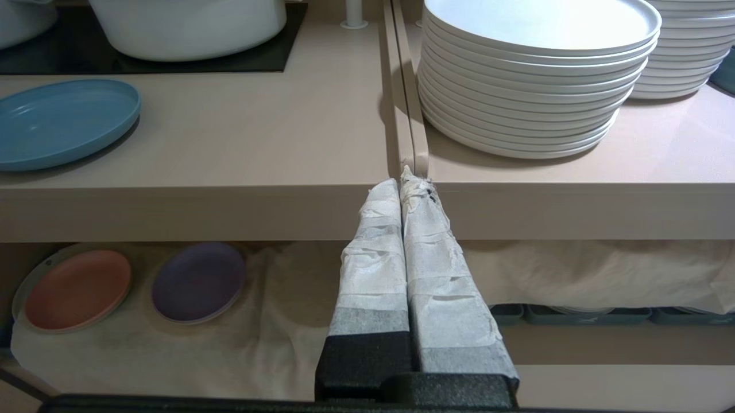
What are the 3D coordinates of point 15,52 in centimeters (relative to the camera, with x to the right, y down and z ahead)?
(-58.1, -25.2, 60.0)

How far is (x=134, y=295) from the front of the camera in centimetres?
73.9

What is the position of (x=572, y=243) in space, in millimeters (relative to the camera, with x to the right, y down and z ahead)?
(352, 65, 633)

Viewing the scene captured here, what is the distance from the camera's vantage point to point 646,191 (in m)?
0.38

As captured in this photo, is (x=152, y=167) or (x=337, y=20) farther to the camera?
(x=337, y=20)

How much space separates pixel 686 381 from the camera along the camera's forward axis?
73.9cm

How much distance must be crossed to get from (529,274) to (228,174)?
1.689ft

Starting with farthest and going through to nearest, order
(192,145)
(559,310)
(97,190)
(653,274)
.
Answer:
(559,310), (653,274), (192,145), (97,190)

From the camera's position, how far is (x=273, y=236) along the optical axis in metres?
0.42

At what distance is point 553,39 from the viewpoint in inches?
12.68

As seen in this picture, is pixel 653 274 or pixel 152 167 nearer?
pixel 152 167

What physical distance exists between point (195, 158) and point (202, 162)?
1.4 cm

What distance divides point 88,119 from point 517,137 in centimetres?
51.3

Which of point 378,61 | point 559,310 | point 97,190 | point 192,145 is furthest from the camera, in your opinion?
point 559,310

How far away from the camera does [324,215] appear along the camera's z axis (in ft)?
1.31

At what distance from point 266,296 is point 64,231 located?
0.38m

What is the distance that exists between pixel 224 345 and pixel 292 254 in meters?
0.22

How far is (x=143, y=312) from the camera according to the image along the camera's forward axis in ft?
2.34

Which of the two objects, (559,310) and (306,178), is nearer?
(306,178)

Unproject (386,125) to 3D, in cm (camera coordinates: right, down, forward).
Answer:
(2.0, -9.8, 44.6)

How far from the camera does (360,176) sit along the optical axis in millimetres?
383

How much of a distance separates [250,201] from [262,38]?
0.35 meters

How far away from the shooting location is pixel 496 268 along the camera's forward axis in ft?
2.10
